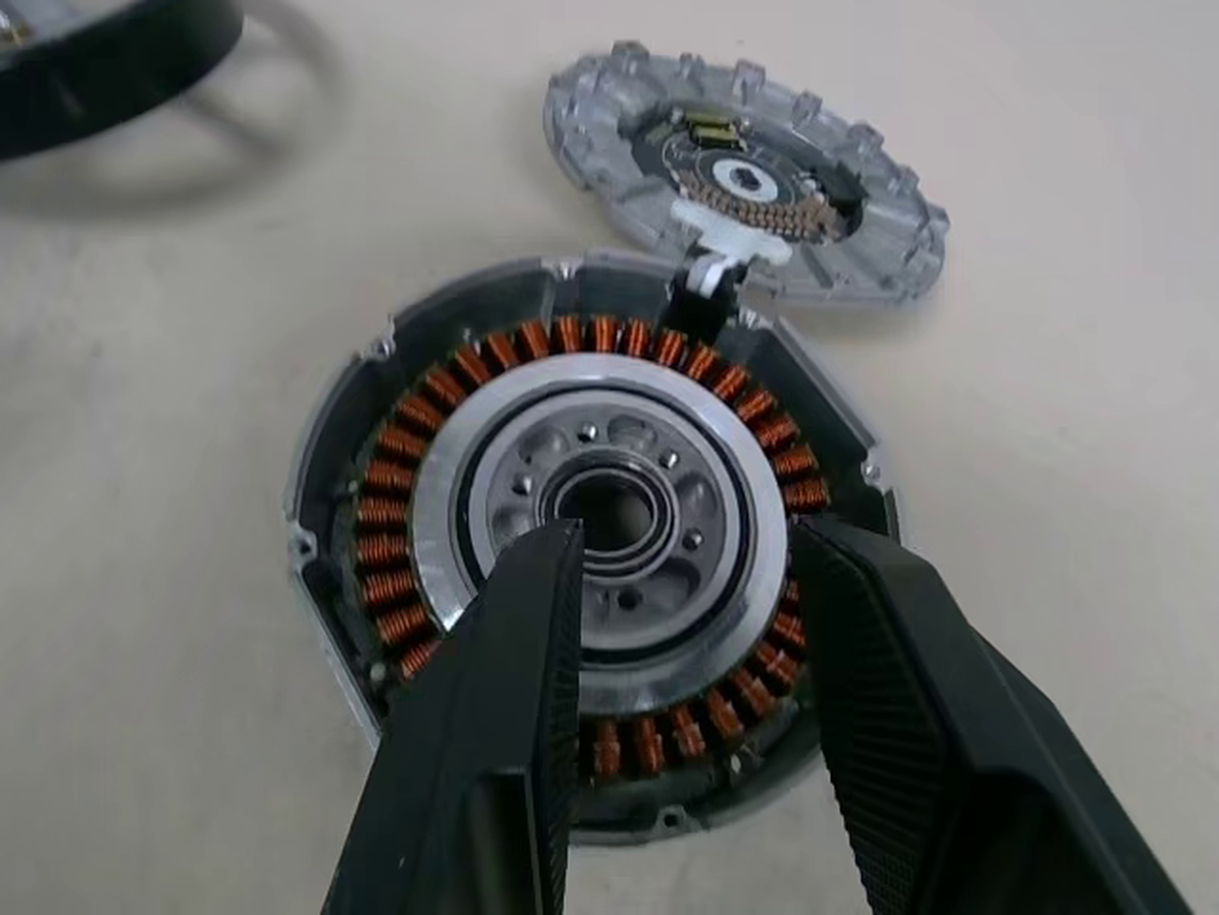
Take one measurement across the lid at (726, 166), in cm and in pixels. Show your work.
True span ≈ 9.3 cm
Edge pixels: (546, 98), (943, 249)
Span in pixels = √((943 - 546)² + (249 - 98)²) = 425 px
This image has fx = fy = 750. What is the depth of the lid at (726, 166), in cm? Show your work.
Distance = focal length · true span / span in pixels = 750 · 9.3 / 425 = 16.4 cm
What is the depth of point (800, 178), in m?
0.178
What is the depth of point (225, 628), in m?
0.124
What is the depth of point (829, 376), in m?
0.132
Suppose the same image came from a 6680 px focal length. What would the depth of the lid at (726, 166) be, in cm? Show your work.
Distance = focal length · true span / span in pixels = 6680 · 9.3 / 425 = 146.2 cm
